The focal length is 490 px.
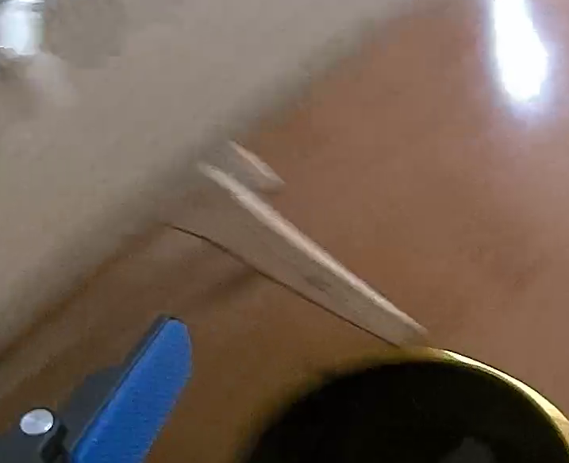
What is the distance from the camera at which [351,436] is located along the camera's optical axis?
0.388 metres

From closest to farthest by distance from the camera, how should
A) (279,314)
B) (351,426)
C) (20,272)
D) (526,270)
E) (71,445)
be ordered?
(71,445)
(20,272)
(351,426)
(526,270)
(279,314)

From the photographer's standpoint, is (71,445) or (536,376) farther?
(536,376)

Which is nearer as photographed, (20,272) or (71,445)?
(71,445)

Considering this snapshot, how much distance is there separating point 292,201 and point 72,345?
0.442 metres

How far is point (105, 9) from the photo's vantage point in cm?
43.3

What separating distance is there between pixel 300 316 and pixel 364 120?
0.409 meters

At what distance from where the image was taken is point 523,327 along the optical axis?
0.555m

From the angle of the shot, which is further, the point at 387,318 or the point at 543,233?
the point at 543,233

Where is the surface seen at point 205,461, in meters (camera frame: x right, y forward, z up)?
(-0.120, 0.609, -0.310)

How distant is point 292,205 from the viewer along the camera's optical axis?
828 millimetres

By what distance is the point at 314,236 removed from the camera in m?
0.771

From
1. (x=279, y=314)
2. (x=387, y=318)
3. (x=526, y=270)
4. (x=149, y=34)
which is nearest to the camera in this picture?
(x=149, y=34)

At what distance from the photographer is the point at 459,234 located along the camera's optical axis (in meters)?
0.674

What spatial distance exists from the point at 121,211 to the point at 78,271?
0.033 m

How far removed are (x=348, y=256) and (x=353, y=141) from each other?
0.249 metres

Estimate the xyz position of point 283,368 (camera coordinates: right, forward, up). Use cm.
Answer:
(-0.6, 64.8, -18.5)

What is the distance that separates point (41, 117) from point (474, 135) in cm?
68.2

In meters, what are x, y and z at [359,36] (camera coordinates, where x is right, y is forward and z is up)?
(0.034, 0.216, 0.092)

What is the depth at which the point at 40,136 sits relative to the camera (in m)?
0.295

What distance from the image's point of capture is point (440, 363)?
31.9 centimetres

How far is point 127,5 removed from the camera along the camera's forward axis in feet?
1.344

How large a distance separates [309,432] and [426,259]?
0.379m
